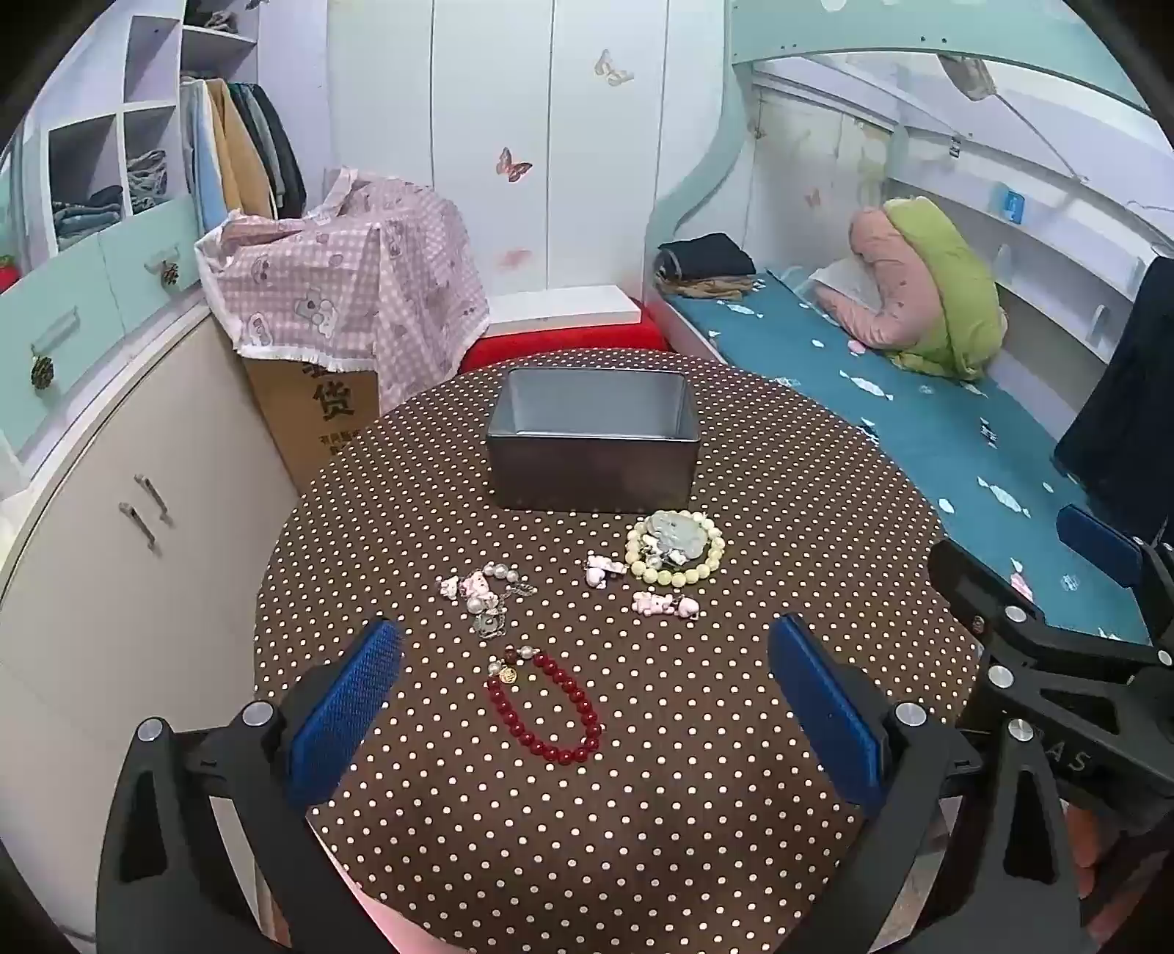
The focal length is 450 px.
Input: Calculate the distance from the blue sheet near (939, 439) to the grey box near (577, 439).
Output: In the real scene, the blue sheet near (939, 439) and the grey box near (577, 439) are separated by 112.5 cm, point to point.
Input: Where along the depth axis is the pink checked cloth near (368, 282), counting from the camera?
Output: The depth of the pink checked cloth near (368, 282) is 78.2 cm.
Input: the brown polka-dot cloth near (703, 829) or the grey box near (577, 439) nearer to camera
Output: Weighing the brown polka-dot cloth near (703, 829) against the grey box near (577, 439) for camera distance, the nearer is the brown polka-dot cloth.
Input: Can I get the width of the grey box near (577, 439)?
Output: Side to side, the width of the grey box near (577, 439) is about 14.2 cm.
